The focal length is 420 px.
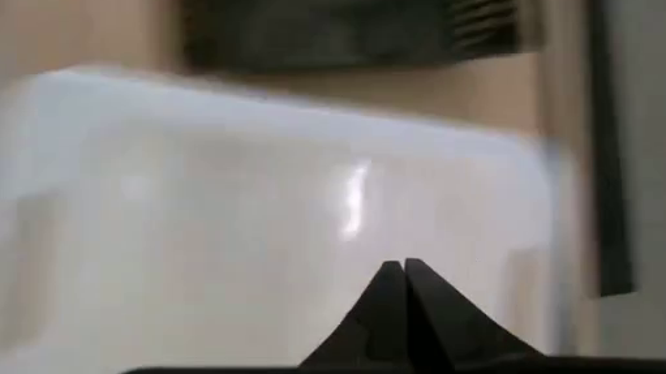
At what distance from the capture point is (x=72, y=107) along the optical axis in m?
0.259

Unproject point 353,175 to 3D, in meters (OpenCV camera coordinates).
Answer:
(0.012, -0.006, 0.230)

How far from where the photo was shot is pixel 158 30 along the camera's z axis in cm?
26.3

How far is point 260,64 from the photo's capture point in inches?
9.28

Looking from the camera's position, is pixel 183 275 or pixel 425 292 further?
pixel 183 275

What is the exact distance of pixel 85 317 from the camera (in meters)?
0.252

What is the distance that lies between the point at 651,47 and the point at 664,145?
29.0cm

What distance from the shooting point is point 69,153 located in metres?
0.258

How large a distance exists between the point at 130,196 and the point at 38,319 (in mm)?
93

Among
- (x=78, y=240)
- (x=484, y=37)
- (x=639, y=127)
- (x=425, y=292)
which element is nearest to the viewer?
(x=425, y=292)

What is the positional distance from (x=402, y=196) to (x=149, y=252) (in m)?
0.144

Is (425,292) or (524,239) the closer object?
(425,292)

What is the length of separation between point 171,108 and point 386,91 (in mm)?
125

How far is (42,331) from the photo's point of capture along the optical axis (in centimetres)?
25.2

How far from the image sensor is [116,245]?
0.251m

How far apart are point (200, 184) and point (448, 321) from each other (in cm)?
19.0

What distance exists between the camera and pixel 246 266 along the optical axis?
0.226 m

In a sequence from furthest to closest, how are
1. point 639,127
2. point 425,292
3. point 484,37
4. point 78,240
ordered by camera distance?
1. point 639,127
2. point 78,240
3. point 484,37
4. point 425,292

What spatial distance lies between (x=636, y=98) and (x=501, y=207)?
4.145 ft

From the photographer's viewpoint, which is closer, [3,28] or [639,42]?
[3,28]

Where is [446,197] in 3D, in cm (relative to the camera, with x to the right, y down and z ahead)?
(6.4, 0.6, 23.3)

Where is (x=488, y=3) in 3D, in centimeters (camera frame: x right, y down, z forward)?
(8.2, -9.7, 22.1)

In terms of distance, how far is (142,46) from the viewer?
262 millimetres
